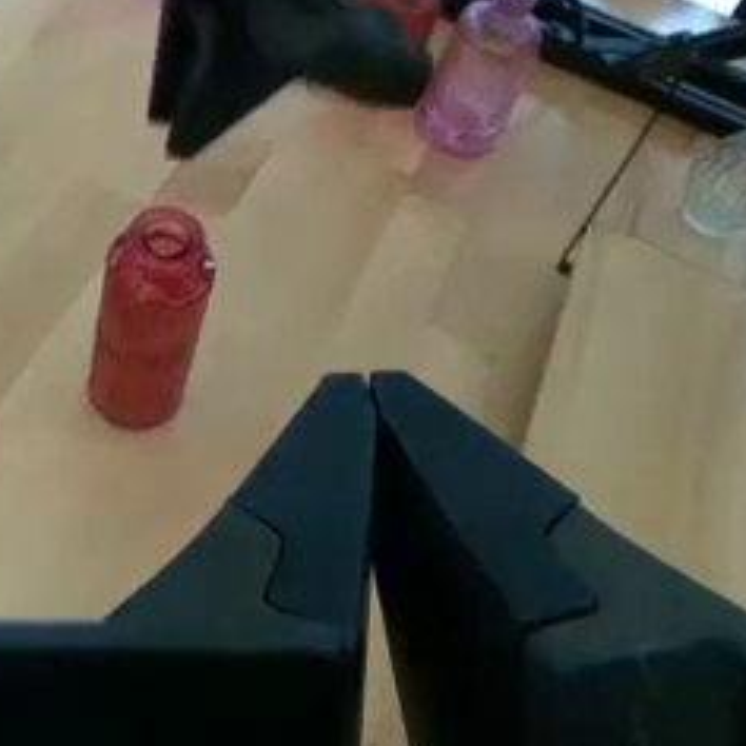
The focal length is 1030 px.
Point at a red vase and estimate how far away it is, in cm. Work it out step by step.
Pixel: (153, 273)
Endpoints: (101, 306), (200, 330)
Apparent size = √((200 - 101)² + (330 - 306)²) = 102 px
Actual size ≈ 4.8 cm
Depth = focal length · actual size / apparent size = 1030 · 4.8 / 102 = 48.5 cm
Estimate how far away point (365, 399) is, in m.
0.097
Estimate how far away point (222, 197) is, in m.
0.661
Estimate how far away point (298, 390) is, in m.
0.579
